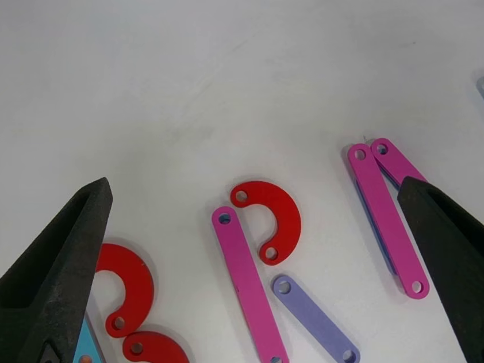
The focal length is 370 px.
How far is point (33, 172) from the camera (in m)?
0.293
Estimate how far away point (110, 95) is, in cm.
30.8
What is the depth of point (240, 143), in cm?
30.7
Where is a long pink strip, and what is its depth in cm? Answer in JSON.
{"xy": [372, 184], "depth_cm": 29.6}
